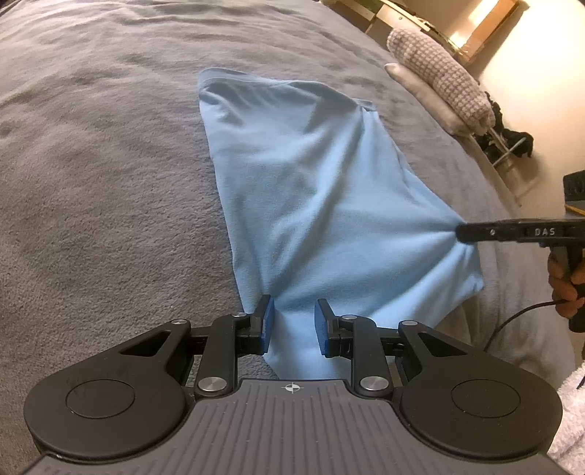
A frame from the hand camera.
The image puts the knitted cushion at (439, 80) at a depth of 44.5 cm.
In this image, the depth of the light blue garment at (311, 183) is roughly 20.7 cm.
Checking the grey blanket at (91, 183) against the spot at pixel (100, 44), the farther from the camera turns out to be the spot at pixel (100, 44).
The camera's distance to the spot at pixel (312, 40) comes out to 39.9 cm.
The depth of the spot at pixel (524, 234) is 18.5 cm.
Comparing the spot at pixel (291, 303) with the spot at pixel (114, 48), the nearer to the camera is the spot at pixel (291, 303).
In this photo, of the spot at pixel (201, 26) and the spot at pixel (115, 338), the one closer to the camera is the spot at pixel (115, 338).
